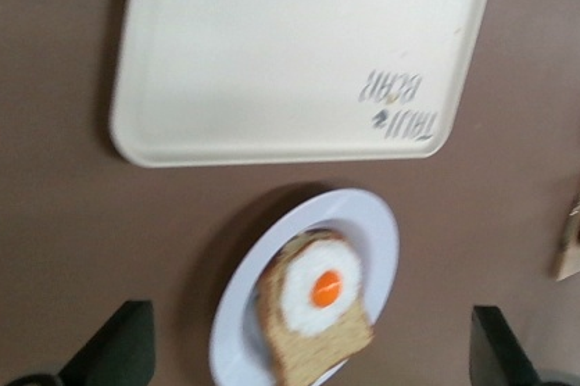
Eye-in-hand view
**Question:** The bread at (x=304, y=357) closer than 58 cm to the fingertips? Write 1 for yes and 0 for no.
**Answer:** 1

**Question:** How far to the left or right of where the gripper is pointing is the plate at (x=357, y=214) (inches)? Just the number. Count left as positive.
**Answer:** -0.8

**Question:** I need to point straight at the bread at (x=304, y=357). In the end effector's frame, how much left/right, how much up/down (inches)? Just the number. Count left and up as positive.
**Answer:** [1.2, -7.0]

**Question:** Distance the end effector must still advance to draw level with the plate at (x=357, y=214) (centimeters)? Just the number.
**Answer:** 34.0

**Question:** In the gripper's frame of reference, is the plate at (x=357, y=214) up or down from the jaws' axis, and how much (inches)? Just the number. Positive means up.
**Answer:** -1.8

